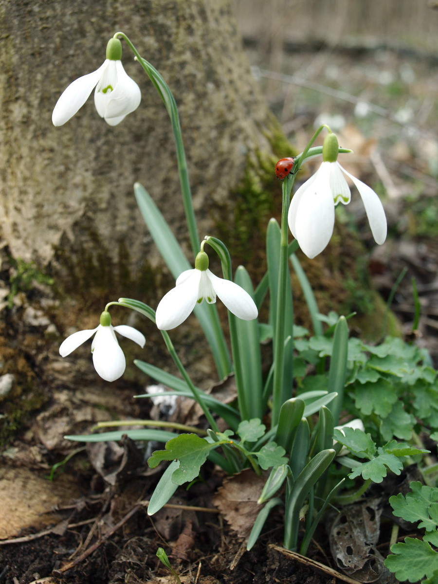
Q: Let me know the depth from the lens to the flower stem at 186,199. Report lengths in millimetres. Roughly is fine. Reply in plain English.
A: Close to 206 mm.
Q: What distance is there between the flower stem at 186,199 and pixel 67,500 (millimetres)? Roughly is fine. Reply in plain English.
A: Around 124 mm, point to point.
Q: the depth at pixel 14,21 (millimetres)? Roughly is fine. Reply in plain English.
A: It's 228 mm away.
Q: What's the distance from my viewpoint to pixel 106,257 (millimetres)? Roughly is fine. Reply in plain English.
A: Depth: 252 mm.
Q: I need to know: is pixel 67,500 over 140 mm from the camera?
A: yes
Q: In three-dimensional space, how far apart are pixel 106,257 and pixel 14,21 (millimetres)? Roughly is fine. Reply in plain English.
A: The distance is about 99 mm.
